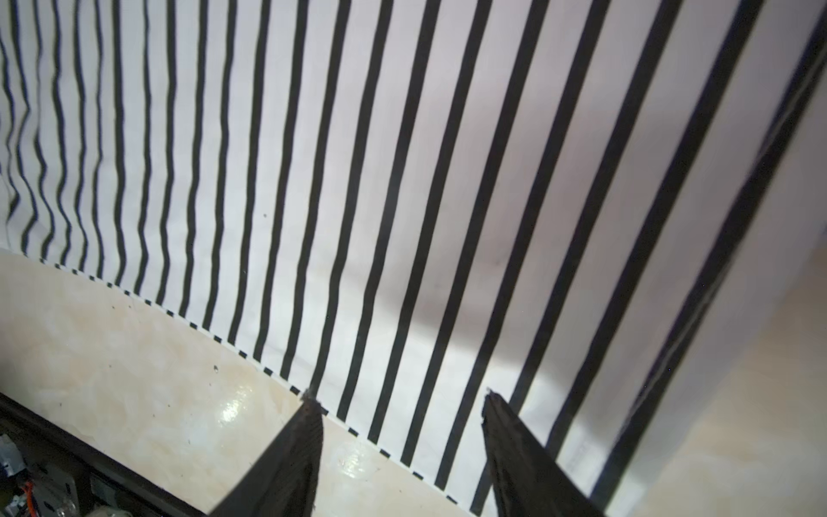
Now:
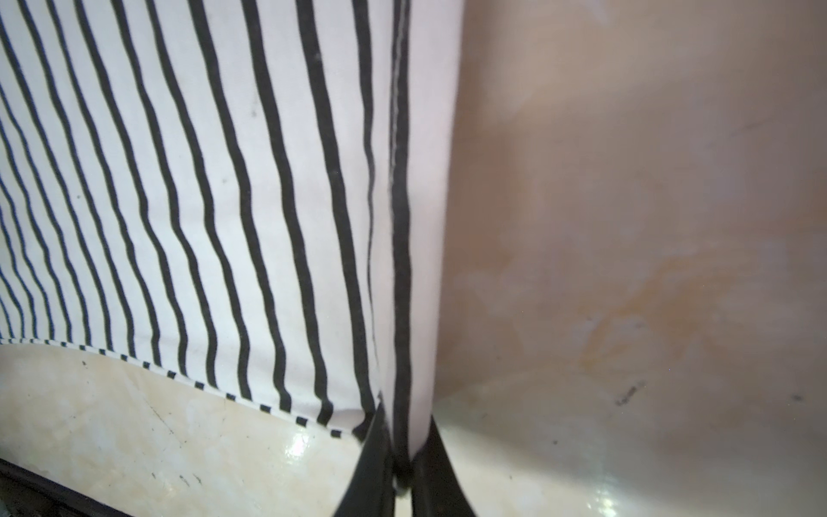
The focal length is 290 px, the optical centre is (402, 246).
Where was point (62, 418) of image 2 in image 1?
[149, 401]
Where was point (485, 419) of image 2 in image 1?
out of view
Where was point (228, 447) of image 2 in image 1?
[369, 492]
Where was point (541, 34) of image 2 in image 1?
out of view
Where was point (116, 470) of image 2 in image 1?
[202, 466]
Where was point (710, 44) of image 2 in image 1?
out of view
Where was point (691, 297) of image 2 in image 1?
out of view
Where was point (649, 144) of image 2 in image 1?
out of view
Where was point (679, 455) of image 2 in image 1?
out of view
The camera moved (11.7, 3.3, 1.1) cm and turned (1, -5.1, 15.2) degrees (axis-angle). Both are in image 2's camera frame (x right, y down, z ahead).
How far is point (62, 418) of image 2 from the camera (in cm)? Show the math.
In image 1: (149, 401)
Lens distortion: small, but non-square pixels can throw off triangulation
Depth by eye ≈ 20.9 cm
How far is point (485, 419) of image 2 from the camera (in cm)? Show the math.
In image 1: out of view, so can't triangulate
Depth by eye ≈ 9.2 cm
